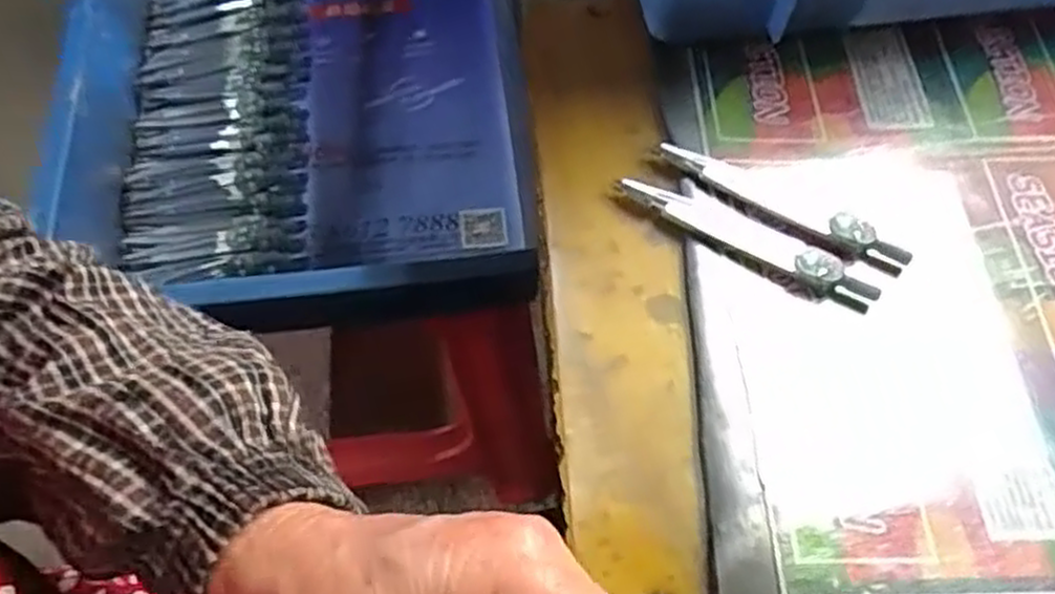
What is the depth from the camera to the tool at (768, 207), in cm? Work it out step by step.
Opposite edges: (652, 153), (911, 261)
Actual size across the view ≈ 11.4 cm
Size in pixels = √((911 - 652)² + (261 - 153)²) = 281 px
Focal length ≈ 830 px
Depth = focal length × actual size / size in pixels = 830 × 11.4 / 281 = 33.7 cm
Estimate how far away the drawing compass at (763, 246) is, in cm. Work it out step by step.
Opposite edges: (617, 180), (880, 297)
Actual size across the view ≈ 11.4 cm
Size in pixels = √((880 - 617)² + (297 - 180)²) = 288 px
Depth = focal length × actual size / size in pixels = 830 × 11.4 / 288 = 32.9 cm
